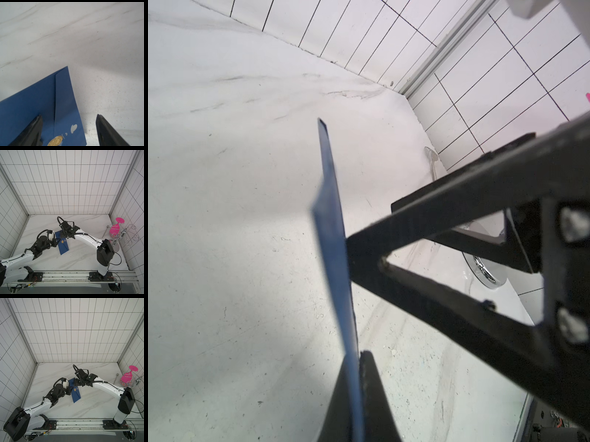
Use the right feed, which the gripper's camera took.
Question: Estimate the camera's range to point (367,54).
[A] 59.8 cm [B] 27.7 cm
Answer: [A]

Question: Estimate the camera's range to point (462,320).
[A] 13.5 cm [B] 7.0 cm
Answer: [B]

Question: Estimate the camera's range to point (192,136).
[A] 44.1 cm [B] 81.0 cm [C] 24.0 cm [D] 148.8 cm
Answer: [C]

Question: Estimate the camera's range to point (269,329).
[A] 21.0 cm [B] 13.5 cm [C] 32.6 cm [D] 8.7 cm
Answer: [A]

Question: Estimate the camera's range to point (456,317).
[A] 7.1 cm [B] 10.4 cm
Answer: [A]

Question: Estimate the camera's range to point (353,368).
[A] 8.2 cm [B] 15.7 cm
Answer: [A]

